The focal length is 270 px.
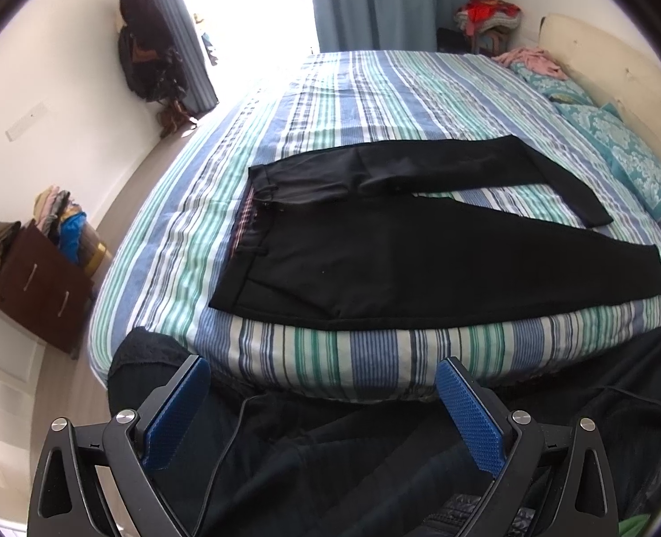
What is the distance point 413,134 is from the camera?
0.57 meters

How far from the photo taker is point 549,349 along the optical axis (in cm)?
25.8

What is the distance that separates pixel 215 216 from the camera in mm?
472

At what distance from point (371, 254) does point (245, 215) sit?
228 mm

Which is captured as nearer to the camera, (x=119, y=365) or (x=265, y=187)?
(x=119, y=365)

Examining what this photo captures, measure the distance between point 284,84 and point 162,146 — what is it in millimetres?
1626

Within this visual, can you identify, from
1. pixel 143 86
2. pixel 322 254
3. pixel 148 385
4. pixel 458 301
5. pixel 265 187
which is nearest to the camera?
pixel 148 385

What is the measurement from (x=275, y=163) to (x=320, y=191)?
0.17 metres

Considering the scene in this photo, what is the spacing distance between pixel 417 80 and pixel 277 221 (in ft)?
3.02

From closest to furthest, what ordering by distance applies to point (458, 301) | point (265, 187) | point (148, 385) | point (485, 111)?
point (148, 385) < point (458, 301) < point (265, 187) < point (485, 111)

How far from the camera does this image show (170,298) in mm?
370

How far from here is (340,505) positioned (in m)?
0.15

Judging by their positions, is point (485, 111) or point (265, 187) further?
point (485, 111)

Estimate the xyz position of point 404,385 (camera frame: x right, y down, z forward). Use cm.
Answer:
(8.5, 13.1, 28.3)

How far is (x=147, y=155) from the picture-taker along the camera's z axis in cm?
185.5

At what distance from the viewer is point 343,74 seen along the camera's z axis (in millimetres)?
941

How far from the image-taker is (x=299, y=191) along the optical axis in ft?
1.46

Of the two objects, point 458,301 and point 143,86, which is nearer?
point 458,301

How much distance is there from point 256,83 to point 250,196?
3.029 ft

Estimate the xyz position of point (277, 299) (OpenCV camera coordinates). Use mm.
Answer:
(-64, 37, 324)

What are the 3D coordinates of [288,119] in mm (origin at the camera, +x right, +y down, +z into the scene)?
(-116, -425, 691)

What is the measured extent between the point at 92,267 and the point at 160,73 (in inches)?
63.56

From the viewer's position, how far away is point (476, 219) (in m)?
0.37
